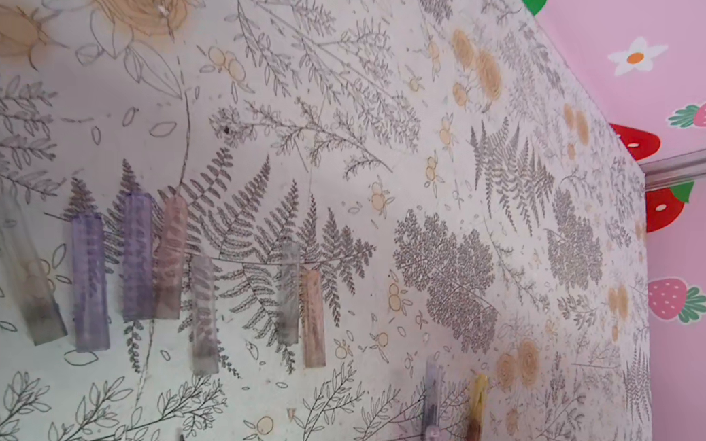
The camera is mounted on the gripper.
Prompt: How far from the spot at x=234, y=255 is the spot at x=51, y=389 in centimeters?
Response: Around 8.4 cm

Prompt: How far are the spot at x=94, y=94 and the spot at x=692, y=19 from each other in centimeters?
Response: Around 58.4 cm

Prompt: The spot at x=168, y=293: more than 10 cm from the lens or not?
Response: Yes

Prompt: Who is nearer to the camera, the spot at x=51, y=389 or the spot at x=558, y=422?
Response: The spot at x=51, y=389

